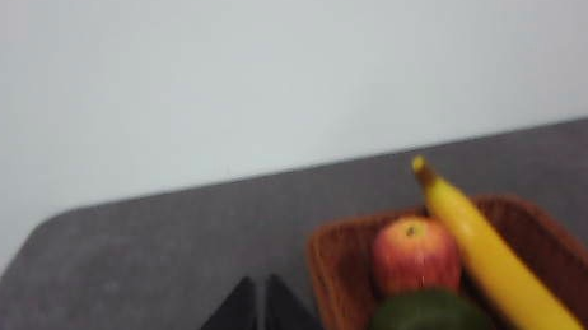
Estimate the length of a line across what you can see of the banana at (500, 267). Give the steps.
True size ≈ 3.6 cm
Edge pixels: (478, 287), (515, 256)
Size in the image = √((515 - 478)² + (287 - 256)²) = 48 px
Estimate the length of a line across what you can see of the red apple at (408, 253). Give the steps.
True size ≈ 6.3 cm
Edge pixels: (372, 256), (458, 251)
Size in the image = √((458 - 372)² + (256 - 251)²) = 86 px
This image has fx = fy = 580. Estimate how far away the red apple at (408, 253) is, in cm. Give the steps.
Distance from the camera = focal length × true size / size in the image = 580 × 6.3 / 86 = 42.5 cm
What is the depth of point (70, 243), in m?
0.690
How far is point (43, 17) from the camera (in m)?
0.681
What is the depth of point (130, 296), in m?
0.566
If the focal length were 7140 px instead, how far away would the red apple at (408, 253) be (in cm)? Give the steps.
Distance from the camera = focal length × true size / size in the image = 7140 × 6.3 / 86 = 523.0 cm
